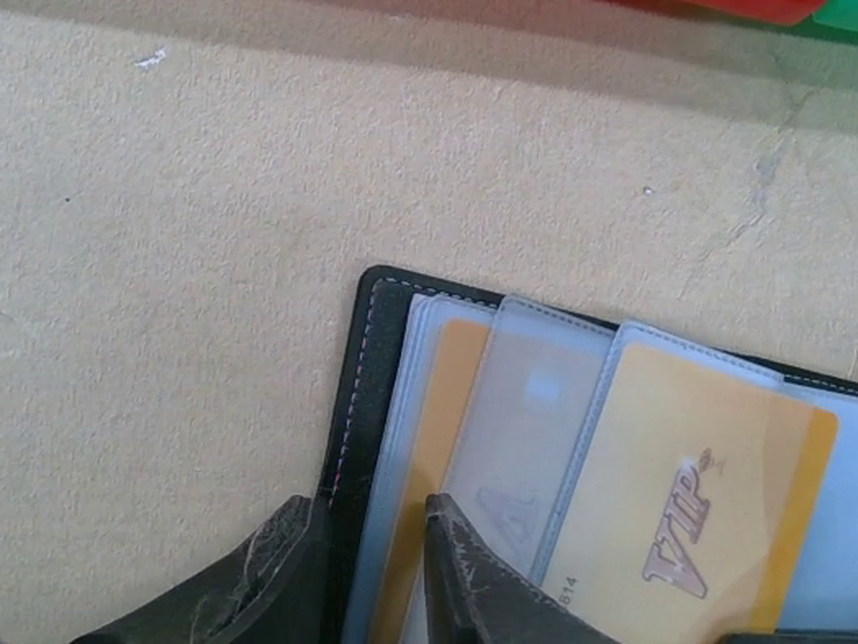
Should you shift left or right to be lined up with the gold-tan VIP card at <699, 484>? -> right
